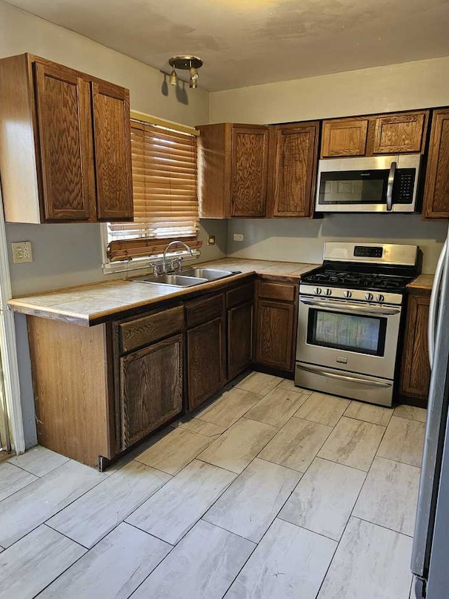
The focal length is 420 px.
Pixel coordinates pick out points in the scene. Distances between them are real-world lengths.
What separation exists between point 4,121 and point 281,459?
2344 millimetres

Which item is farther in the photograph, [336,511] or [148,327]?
[148,327]

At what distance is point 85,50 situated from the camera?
2.58 m

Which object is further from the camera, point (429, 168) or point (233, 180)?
point (233, 180)

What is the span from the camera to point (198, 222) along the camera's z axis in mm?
3859

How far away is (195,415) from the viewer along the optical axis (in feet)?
9.53

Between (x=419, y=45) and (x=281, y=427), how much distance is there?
8.75 feet

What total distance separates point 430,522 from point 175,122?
3.20 metres

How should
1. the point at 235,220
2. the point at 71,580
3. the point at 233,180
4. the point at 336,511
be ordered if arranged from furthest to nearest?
the point at 235,220 → the point at 233,180 → the point at 336,511 → the point at 71,580

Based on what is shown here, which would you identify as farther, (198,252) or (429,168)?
(198,252)

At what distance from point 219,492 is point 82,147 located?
1955 millimetres

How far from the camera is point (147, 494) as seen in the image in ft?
6.87

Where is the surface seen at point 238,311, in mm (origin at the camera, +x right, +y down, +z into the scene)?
(109, 98, 3320)

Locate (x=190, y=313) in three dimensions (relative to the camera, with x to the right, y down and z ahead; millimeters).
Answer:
(-226, 95, 2726)

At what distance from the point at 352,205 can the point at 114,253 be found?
6.16 ft

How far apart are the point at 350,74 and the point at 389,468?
114 inches

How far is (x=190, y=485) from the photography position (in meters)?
2.17

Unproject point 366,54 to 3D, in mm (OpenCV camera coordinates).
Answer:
(983, -1697, 2917)

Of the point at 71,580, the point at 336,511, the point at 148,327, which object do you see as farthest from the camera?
the point at 148,327

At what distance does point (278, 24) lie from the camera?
2401mm

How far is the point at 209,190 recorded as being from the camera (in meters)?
3.69

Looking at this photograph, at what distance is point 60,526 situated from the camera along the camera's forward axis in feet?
6.14

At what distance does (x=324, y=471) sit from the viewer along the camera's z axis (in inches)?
91.1
